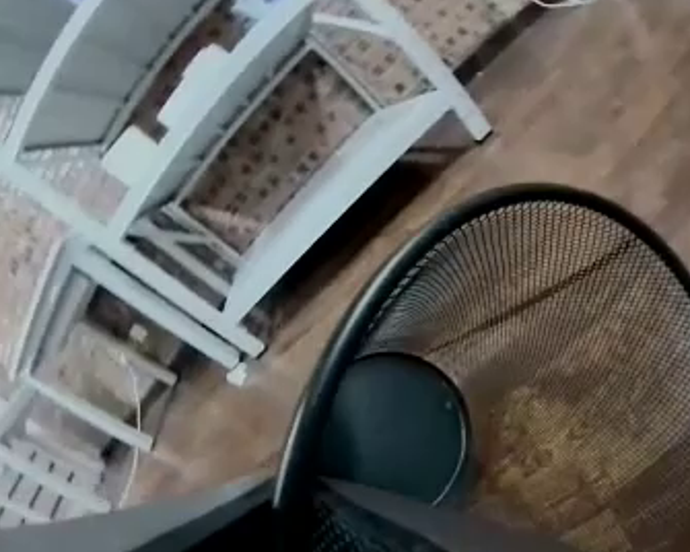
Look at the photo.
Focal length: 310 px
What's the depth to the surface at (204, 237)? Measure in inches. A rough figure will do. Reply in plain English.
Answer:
The camera sees the surface at (204, 237) at a depth of 48 in.
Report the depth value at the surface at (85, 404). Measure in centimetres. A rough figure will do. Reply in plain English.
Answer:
The distance between the lens and the surface at (85, 404) is 104 cm.
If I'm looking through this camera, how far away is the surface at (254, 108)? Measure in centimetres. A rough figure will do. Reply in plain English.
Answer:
The z-distance from the camera to the surface at (254, 108) is 116 cm.
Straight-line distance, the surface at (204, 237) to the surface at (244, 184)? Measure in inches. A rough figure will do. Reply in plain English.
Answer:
The distance of the surface at (204, 237) from the surface at (244, 184) is about 11 in.
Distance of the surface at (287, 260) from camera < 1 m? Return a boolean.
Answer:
True
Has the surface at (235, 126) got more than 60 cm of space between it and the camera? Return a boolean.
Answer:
True
